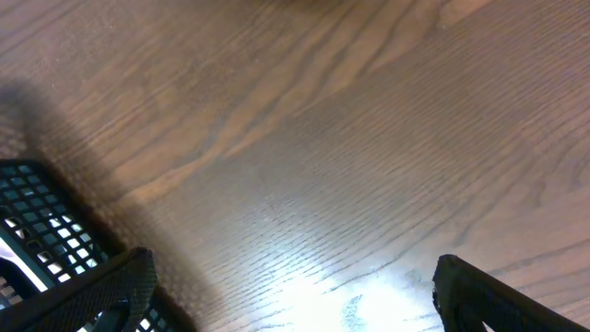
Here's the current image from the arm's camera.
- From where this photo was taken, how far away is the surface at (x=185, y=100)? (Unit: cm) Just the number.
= 27.7
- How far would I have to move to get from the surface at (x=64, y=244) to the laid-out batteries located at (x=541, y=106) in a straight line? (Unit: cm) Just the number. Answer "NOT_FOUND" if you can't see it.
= NOT_FOUND
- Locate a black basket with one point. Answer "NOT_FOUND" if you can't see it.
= (x=46, y=241)
